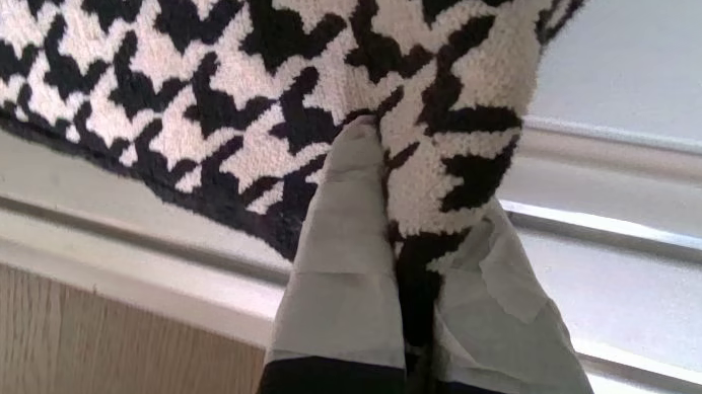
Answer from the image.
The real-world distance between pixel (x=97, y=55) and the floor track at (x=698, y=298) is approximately 190 millimeters.
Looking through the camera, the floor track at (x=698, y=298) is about 207 millimeters away.
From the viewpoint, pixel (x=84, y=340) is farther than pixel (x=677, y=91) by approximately 184 millimeters.
